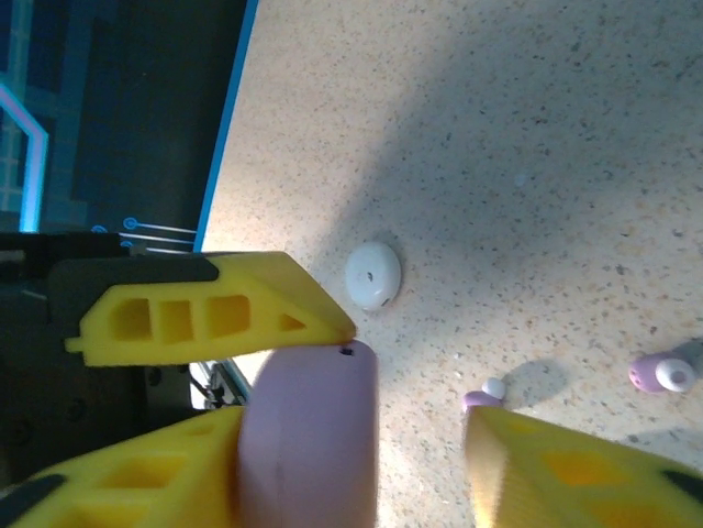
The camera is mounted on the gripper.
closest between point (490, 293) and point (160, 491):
point (160, 491)
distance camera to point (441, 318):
10.8 inches
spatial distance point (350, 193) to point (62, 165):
16.9 inches
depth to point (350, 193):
14.2 inches
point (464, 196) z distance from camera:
10.6 inches
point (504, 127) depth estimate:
9.8 inches
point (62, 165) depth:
21.8 inches
